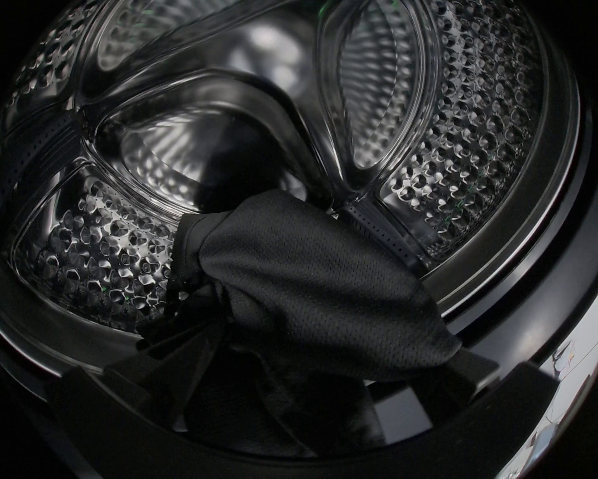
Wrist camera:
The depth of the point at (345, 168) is 9.4 in.
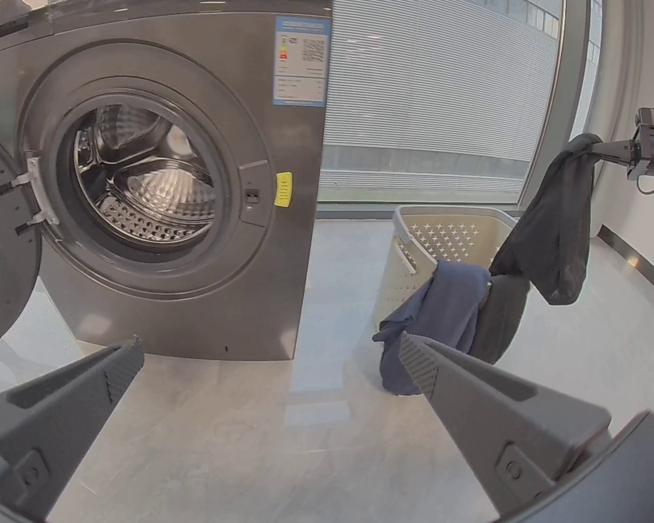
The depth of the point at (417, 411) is 25.8 in.
